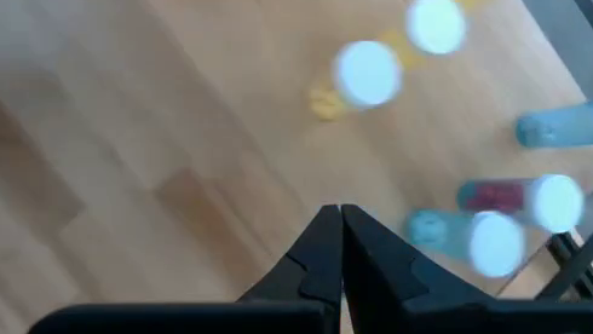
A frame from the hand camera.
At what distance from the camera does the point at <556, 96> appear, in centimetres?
24.8
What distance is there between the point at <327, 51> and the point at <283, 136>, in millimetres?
54
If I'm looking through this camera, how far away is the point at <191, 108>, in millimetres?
340
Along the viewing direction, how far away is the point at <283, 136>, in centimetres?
20.8
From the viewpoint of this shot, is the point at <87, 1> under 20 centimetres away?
no
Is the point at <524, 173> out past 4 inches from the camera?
yes
